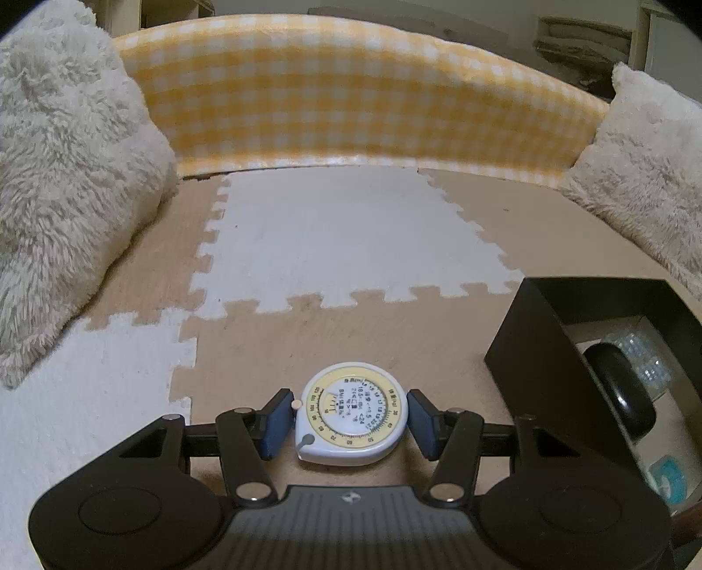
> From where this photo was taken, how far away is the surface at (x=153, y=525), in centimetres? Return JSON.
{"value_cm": 4.4}
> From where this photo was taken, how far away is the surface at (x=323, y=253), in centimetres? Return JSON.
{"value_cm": 28.1}
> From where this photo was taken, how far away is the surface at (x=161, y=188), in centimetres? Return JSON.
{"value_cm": 29.8}
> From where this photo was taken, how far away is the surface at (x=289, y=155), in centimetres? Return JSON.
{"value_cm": 43.2}
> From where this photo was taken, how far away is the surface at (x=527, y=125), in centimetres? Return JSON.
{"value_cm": 41.6}
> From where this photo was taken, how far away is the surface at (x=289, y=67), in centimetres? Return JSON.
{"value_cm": 31.4}
